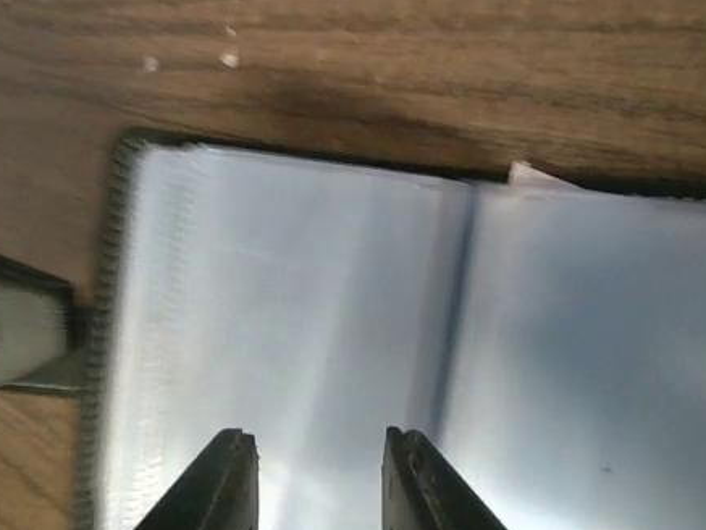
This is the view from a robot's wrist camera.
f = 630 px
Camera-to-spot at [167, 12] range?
7.5 in
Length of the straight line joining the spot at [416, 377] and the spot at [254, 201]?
2.2 in
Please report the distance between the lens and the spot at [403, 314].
5.7 in
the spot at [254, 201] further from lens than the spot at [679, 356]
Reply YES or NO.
YES
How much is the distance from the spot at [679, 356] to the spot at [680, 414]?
0.4 in
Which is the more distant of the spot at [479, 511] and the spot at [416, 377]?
the spot at [416, 377]
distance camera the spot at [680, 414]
4.8 in
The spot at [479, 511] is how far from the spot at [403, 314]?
3.0 in
